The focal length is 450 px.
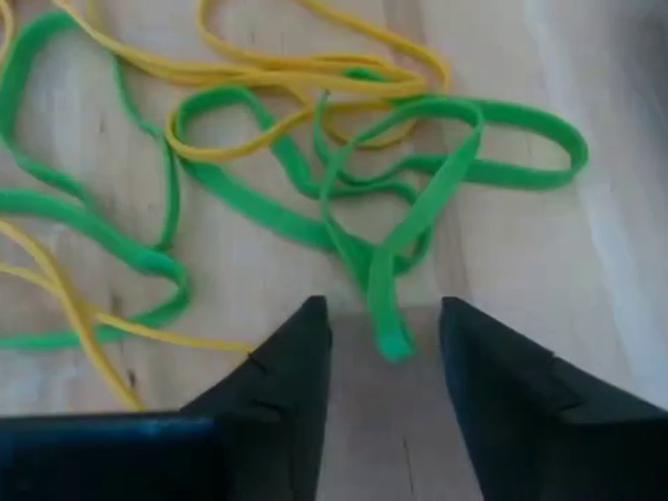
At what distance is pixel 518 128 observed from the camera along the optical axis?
0.416 feet

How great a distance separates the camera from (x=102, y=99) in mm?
123

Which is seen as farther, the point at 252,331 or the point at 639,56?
the point at 639,56

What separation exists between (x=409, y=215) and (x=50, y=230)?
0.294ft

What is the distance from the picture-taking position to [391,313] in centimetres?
10.7

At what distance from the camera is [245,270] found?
113 millimetres

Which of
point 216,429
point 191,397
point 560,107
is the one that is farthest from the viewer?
point 560,107

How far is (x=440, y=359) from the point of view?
110 mm

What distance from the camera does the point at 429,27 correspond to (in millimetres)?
134

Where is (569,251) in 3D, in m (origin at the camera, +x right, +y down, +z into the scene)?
(0.063, 0.000, 0.119)

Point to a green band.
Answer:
(387, 338)

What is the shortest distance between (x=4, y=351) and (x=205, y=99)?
78 mm

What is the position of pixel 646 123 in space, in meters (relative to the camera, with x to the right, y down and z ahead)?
(0.092, -0.037, 0.130)

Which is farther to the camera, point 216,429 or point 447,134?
point 447,134

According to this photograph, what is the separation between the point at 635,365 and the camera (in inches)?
4.42

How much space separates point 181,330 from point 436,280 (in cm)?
6.4

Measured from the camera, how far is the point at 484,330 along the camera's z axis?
0.281ft

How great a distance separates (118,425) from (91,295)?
0.277 feet
